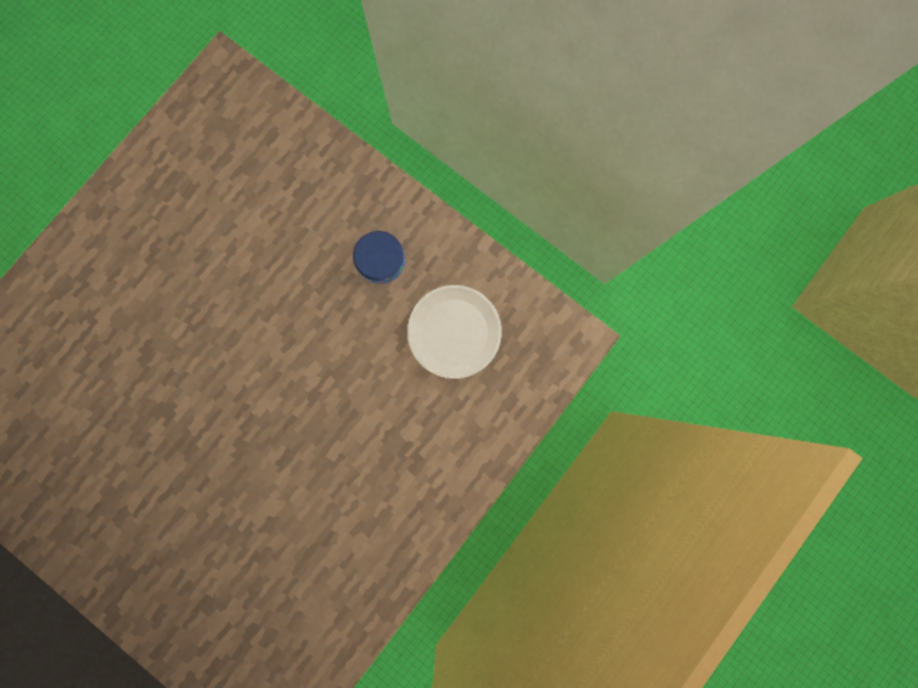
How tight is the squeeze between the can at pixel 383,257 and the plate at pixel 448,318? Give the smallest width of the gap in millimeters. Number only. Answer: 59
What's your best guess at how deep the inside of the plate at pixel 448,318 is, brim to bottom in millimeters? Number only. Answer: 15
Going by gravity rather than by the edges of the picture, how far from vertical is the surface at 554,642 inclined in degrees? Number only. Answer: 0
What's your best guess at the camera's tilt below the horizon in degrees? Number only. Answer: 85
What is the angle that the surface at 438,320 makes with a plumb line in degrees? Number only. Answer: 90
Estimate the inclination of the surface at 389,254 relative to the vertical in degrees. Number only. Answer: 90
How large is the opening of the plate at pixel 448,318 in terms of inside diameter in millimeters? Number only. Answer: 148
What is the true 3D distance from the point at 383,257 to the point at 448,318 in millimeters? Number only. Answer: 149
